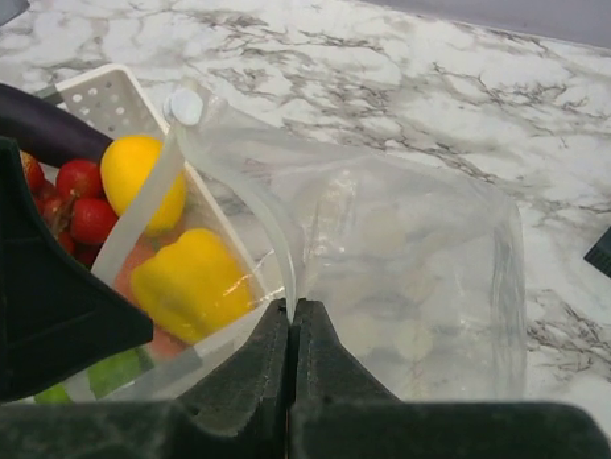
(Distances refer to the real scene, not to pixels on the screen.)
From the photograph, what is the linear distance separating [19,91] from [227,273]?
23.3 centimetres

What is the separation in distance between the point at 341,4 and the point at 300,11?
0.172ft

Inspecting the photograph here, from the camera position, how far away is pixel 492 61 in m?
0.59

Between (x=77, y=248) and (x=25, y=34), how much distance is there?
0.37 m

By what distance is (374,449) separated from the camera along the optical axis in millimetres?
31

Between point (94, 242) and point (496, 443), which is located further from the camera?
point (94, 242)

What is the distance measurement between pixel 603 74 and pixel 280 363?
625 mm

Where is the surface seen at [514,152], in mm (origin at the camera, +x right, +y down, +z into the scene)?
(213, -79, 523)

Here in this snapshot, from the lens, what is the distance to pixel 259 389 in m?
0.08

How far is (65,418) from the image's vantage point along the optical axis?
1.30 inches

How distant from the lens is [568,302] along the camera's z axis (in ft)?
1.43

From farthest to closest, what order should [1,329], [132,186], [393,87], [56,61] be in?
[56,61]
[393,87]
[132,186]
[1,329]

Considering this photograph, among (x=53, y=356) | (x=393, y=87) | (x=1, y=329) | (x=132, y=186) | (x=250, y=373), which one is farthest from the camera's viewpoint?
(x=393, y=87)

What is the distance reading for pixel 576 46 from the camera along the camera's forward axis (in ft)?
1.98

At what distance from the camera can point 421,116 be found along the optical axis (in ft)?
1.81

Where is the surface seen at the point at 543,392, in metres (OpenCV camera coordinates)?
(0.188, 0.129, 0.396)

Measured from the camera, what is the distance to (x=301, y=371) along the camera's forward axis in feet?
0.30

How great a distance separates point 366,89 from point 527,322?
0.988 ft

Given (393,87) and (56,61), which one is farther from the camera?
(56,61)

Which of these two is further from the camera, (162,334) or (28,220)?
(162,334)

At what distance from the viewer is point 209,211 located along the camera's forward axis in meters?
0.41

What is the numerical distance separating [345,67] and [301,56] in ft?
0.18

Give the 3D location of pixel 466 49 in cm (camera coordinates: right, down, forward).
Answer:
(18.9, -21.1, 60.4)
